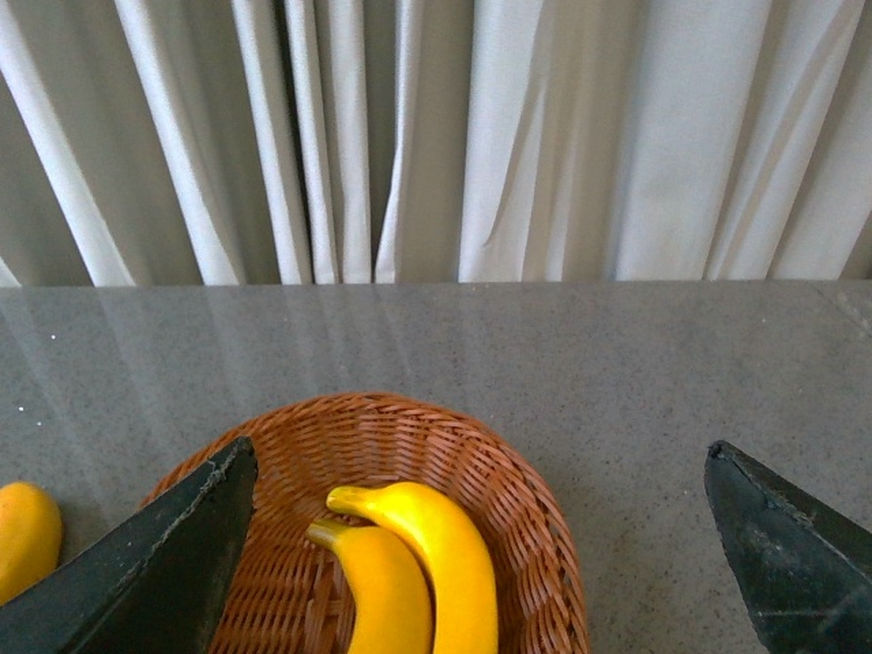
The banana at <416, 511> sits 23 cm from the gripper's fingertips.
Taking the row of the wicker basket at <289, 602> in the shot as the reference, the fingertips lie above it.
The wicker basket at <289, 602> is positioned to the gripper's left.
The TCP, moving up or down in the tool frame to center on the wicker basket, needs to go 22 cm down.
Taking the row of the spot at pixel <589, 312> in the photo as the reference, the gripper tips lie below it.
